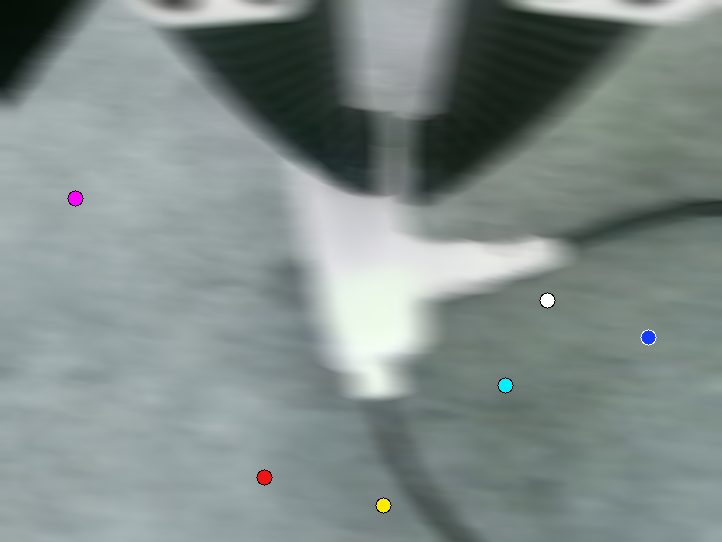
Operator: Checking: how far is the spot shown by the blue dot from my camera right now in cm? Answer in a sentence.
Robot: The spot shown by the blue dot appears at a camera distance of 12 cm.
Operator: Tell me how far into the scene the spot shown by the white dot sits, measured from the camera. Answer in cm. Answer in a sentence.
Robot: From the lens, the spot shown by the white dot is about 12 cm away.
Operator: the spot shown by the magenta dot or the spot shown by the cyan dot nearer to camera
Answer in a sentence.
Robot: In the depth comparison of the spot shown by the magenta dot and the spot shown by the cyan dot, the closer one is the spot shown by the cyan dot.
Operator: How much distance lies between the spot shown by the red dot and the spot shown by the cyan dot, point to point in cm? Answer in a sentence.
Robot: The 3D distance between the spot shown by the red dot and the spot shown by the cyan dot comes to 6 cm.
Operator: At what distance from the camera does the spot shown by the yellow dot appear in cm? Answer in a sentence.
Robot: Relative to the camera, the spot shown by the yellow dot sits at a depth of 12 cm.
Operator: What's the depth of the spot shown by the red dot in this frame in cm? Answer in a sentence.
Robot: The z-distance from the camera to the spot shown by the red dot is 13 cm.
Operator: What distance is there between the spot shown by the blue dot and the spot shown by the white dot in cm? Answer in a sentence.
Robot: Going straight from the spot shown by the blue dot to the spot shown by the white dot covers 2 cm.
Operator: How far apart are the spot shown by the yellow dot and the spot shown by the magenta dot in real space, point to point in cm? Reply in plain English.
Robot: Straight-line distance, the spot shown by the yellow dot to the spot shown by the magenta dot: 11 cm.
